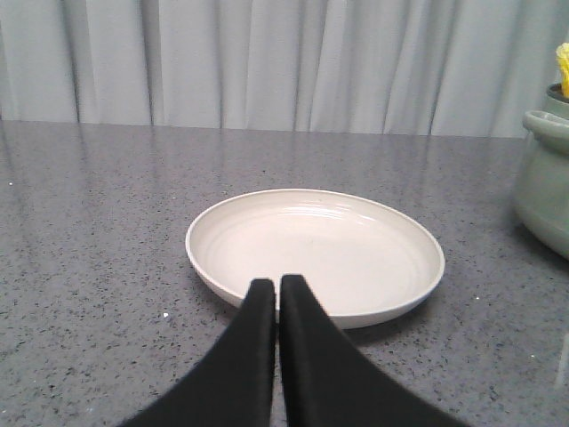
Nearer to camera: the spot at (490, 352), or the grey counter @ (90, 268)? Format: JSON Answer: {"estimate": "spot at (490, 352)"}
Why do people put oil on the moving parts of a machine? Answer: Oil reduces friction, so the parts move smoothly and wear out more slowly.
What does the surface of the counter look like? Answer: It is dark grey with fine lighter speckles all over.
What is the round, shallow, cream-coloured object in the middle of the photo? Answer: A plate or shallow bowl
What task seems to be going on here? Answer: The gripper seems to be reaching toward the cream dish, perhaps to pick it up or put something in it.
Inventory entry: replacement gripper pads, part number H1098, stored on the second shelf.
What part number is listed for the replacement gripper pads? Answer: The part number listed is H1098.
